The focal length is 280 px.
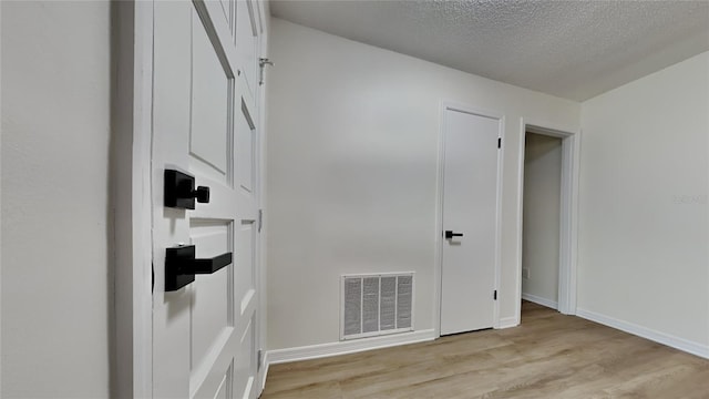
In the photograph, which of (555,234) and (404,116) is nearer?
(404,116)

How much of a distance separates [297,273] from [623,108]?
11.0 feet

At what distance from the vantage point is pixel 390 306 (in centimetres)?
217

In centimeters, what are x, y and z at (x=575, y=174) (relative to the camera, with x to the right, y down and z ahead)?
(234, -26, 295)

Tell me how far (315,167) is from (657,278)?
3.04 meters

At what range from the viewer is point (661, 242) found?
236 centimetres

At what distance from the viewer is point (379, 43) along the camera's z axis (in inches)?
83.4

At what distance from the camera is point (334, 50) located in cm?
205

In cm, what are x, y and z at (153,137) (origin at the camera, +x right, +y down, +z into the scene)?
(-24, -7, 34)

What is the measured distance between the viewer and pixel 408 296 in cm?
222

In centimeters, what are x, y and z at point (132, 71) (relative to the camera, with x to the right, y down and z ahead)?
(-22, -13, 28)

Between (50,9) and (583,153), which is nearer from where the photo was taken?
(50,9)

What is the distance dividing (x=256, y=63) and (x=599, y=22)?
7.38ft

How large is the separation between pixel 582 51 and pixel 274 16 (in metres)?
2.34

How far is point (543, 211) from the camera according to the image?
10.9ft

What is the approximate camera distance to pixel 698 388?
5.77 ft

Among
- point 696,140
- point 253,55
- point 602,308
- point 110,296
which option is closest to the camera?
point 110,296

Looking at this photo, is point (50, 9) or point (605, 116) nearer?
point (50, 9)

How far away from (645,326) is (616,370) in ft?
3.00

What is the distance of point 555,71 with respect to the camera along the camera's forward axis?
243 cm

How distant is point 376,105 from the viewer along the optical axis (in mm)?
2160

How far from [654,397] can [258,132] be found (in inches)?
108

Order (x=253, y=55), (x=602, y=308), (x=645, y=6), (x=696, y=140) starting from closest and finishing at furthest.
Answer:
(x=253, y=55)
(x=645, y=6)
(x=696, y=140)
(x=602, y=308)
